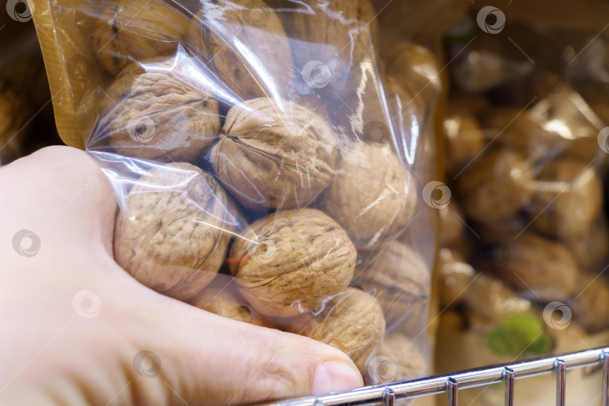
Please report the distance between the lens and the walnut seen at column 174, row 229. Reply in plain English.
18.8 cm.
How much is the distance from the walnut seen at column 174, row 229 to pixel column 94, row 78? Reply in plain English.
5.5 cm
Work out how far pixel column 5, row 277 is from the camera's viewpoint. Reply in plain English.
It's roughly 17.4 cm from the lens.
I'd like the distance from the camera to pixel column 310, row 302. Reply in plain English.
Around 20.0 cm.
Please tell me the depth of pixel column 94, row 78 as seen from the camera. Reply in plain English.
Around 20.6 cm.
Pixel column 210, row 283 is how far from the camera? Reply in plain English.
Estimated at 19.5 cm.
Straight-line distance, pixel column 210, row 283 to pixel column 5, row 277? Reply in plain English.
roughly 5.3 cm
